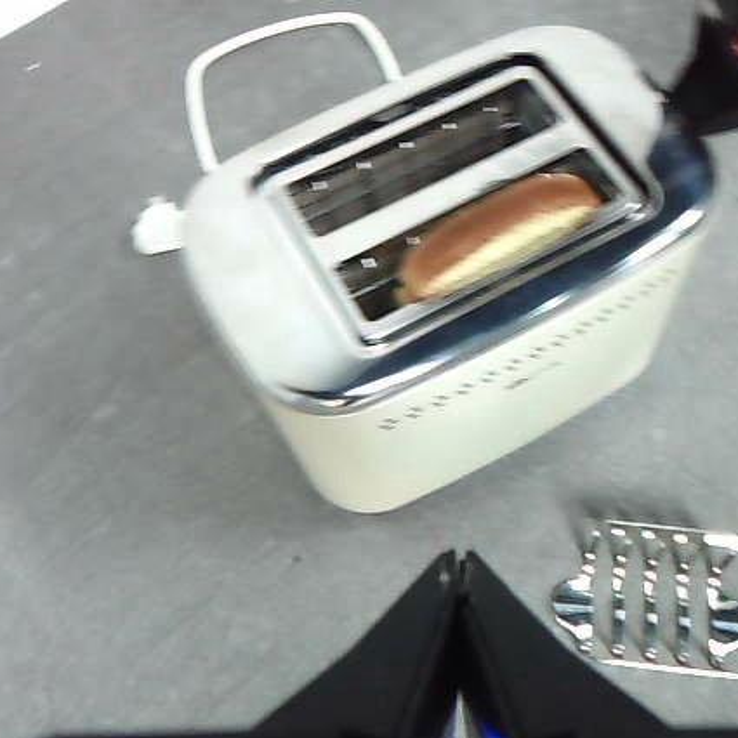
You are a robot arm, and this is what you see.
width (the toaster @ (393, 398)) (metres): 0.240
